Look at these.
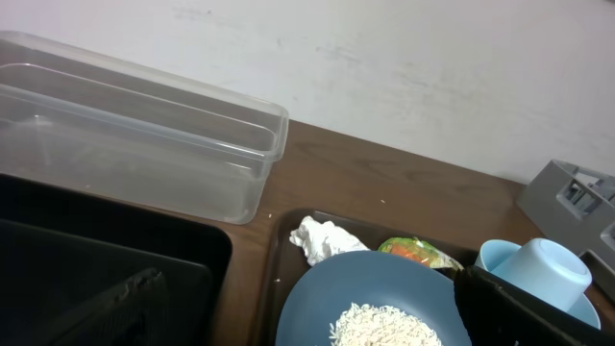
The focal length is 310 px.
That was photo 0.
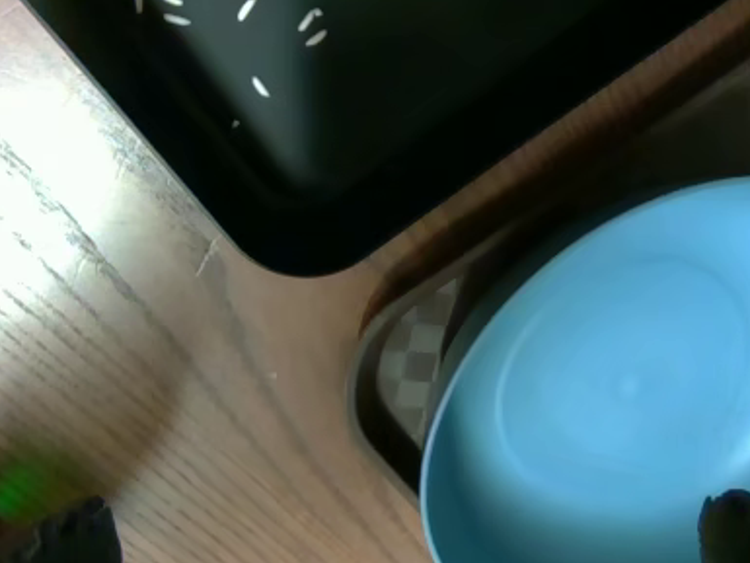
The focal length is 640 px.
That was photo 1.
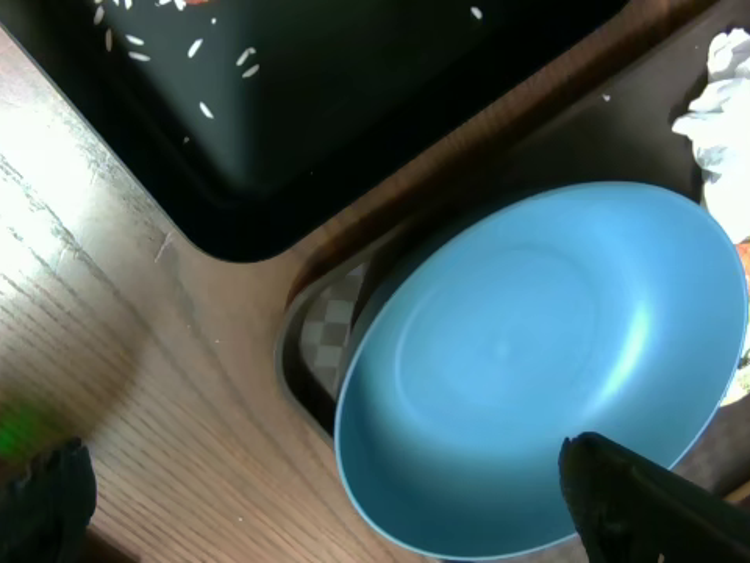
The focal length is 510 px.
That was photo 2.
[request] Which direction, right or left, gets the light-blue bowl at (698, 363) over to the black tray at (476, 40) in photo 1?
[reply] Left.
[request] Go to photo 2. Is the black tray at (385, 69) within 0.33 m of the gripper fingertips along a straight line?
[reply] Yes.
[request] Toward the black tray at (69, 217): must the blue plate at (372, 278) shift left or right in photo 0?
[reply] Left.
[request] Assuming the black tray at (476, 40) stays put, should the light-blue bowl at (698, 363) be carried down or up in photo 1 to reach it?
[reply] Up.
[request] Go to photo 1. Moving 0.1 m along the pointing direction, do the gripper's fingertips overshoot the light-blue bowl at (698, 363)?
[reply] No.
